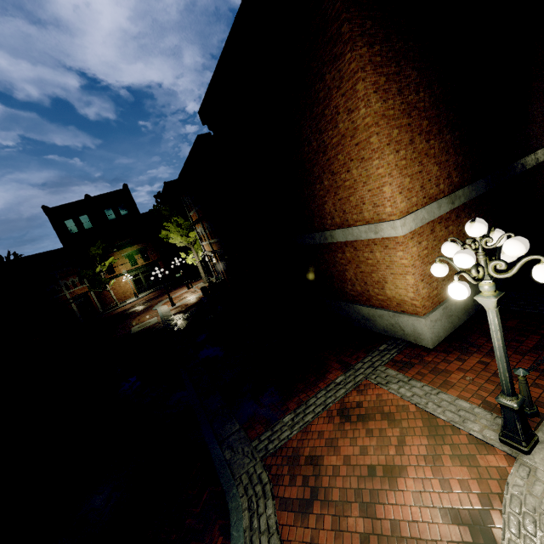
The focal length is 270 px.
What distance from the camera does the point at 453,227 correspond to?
7508 millimetres

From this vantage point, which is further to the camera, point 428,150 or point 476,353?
point 428,150

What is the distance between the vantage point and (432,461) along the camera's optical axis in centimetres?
454

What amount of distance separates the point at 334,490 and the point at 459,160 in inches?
333

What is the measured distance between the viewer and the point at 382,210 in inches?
269

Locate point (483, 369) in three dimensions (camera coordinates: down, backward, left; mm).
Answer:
(2129, -5949, -4620)

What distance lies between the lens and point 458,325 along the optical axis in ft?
25.0

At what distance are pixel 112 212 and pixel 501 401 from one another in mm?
44999

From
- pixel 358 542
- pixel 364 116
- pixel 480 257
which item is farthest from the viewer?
pixel 364 116

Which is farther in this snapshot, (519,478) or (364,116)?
(364,116)

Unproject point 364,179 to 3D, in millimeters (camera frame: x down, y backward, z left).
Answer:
(-2347, -6922, -2347)

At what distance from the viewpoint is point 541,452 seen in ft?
13.4

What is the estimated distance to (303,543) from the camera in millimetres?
4172

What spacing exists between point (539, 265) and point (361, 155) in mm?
4589

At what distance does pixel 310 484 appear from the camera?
16.0 feet

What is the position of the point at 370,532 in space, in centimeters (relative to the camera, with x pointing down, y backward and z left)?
(384, -401, -145)

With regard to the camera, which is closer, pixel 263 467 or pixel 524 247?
pixel 524 247

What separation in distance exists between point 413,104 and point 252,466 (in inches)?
356

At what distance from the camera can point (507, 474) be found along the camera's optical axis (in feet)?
13.2

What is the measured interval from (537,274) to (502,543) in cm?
337

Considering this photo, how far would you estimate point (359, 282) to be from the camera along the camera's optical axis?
872 centimetres

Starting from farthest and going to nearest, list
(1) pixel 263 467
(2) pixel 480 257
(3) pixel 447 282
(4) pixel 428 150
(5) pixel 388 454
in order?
(3) pixel 447 282 → (4) pixel 428 150 → (1) pixel 263 467 → (5) pixel 388 454 → (2) pixel 480 257

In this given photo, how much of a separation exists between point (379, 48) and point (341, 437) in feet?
27.7
